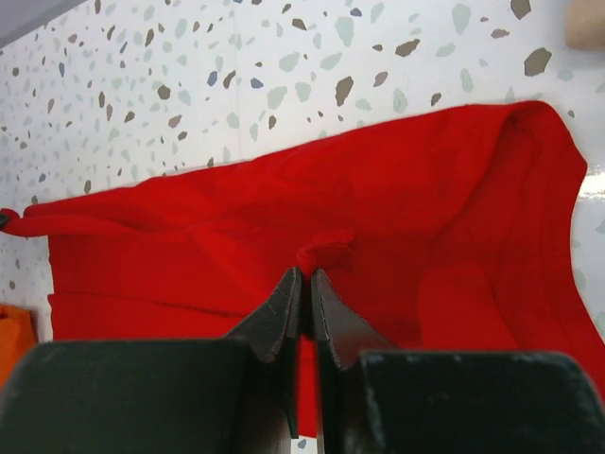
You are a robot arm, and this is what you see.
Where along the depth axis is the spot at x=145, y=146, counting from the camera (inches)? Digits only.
16.9

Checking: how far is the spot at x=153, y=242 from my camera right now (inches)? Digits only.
16.5

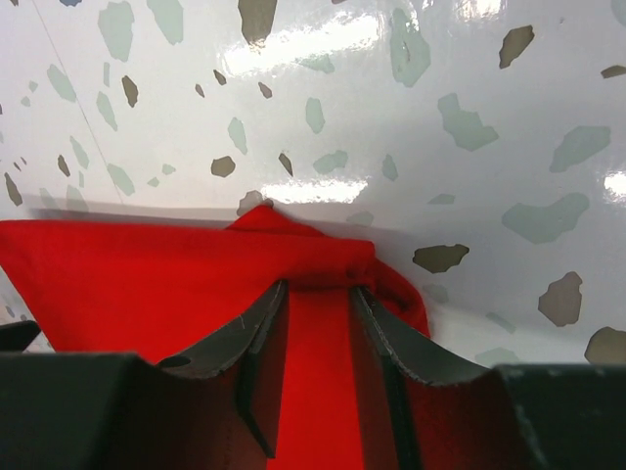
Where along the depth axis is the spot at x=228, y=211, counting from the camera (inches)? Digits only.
6.7

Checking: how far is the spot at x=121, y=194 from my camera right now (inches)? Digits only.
7.8

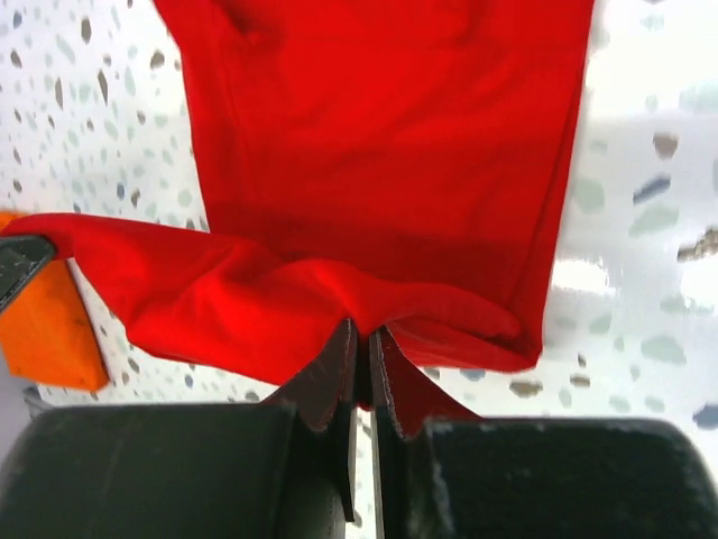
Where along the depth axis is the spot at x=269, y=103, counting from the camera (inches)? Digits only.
11.3

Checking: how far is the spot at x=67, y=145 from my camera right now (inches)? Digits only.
17.0

